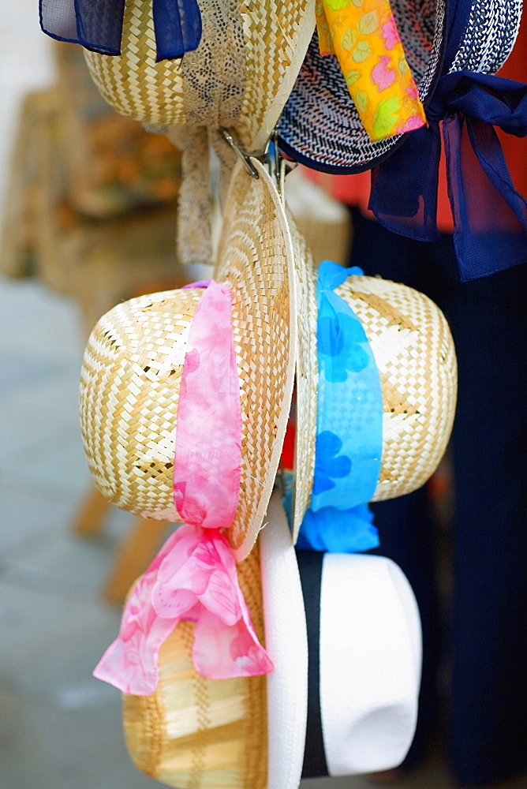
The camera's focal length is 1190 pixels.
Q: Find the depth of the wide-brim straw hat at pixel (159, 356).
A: 0.935 m.
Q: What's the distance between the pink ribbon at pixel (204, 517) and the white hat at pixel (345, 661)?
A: 0.172 m.
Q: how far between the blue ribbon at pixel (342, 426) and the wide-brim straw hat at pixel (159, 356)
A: 0.155 m.
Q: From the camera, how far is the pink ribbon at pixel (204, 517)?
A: 0.959 m.
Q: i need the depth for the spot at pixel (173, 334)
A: 0.943 m.
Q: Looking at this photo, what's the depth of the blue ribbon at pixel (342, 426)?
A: 0.950 m.
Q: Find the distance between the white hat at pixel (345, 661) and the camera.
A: 0.993 m.
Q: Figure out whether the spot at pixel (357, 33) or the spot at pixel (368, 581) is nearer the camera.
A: The spot at pixel (357, 33).
